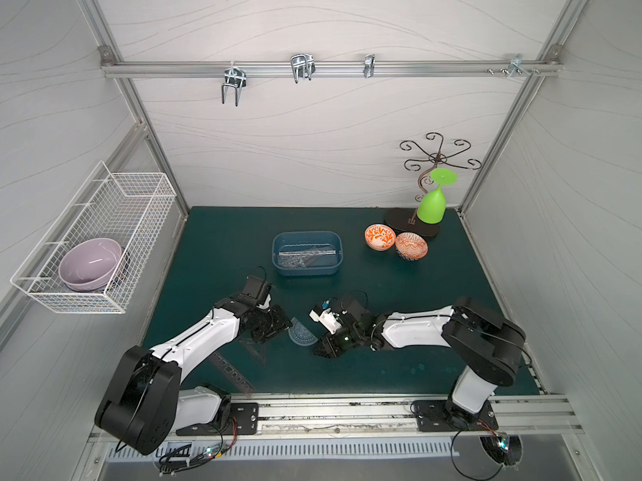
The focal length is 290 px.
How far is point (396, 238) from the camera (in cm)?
106.8
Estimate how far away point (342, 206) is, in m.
1.278
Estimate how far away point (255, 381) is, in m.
0.808
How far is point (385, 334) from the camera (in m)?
0.642
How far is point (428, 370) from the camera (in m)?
0.832
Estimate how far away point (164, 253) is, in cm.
113.8
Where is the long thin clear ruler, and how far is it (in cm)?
(302, 253), 107.6 cm
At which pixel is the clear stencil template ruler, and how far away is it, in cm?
(300, 259), 106.4 cm
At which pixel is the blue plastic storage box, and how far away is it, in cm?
(294, 253), 107.8 cm
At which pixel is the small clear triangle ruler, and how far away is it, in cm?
(260, 350), 86.8 cm
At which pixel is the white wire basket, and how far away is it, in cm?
(117, 217), 77.4 cm
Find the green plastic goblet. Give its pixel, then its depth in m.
(432, 207), 0.928 m
